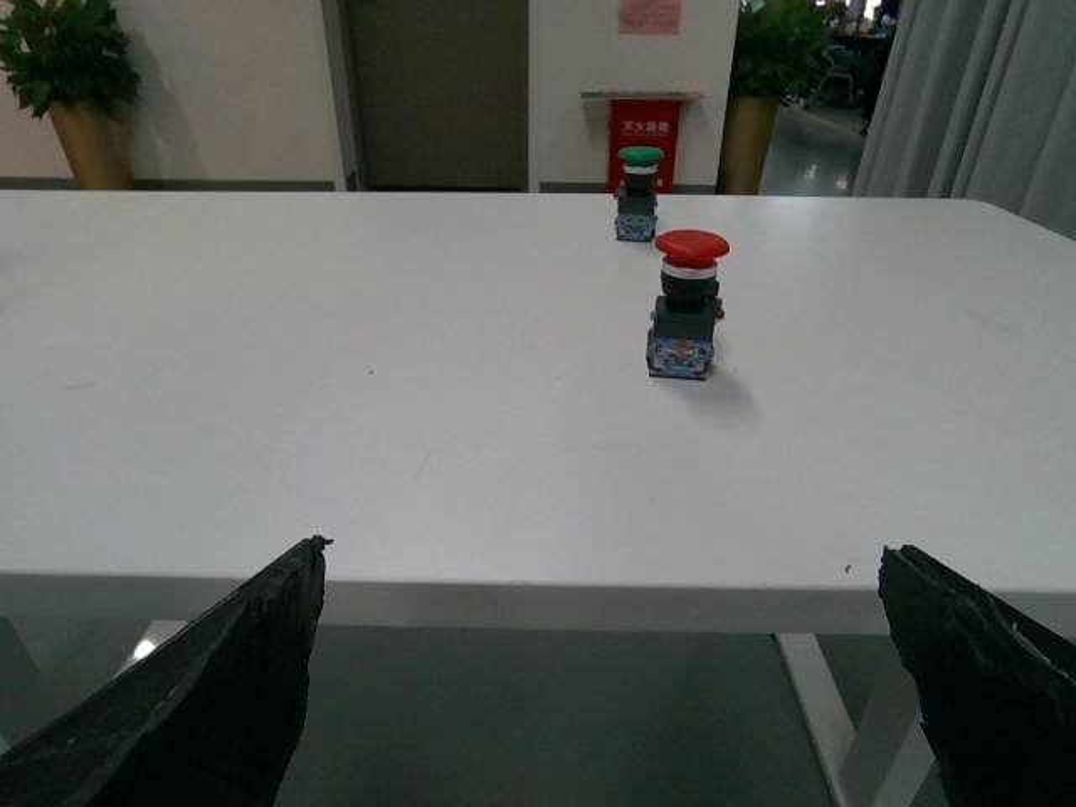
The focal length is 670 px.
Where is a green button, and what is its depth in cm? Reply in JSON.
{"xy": [636, 155], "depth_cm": 56.4}
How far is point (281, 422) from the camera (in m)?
0.337
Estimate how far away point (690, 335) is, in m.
0.353
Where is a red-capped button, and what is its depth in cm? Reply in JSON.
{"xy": [690, 247], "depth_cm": 33.4}
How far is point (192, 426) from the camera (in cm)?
33.5
